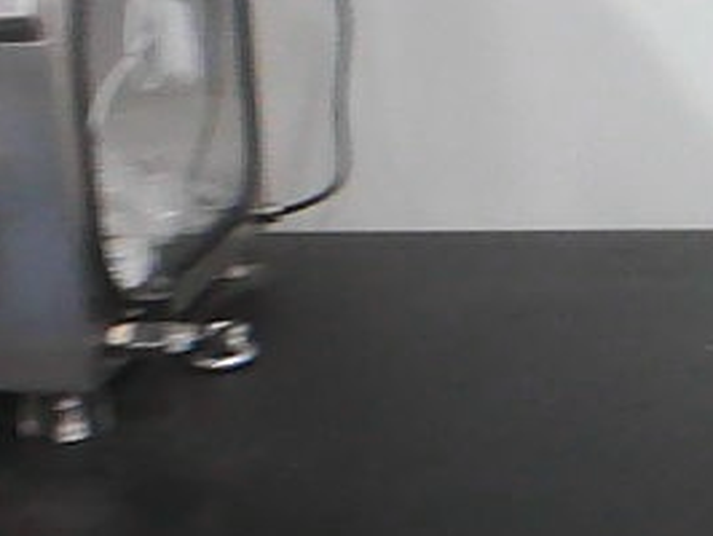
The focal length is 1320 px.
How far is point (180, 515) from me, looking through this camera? about 63cm
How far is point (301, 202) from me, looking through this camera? about 122cm
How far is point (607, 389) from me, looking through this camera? about 78cm
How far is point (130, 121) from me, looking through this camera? about 90cm
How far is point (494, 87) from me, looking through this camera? about 117cm
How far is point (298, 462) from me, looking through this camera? about 70cm
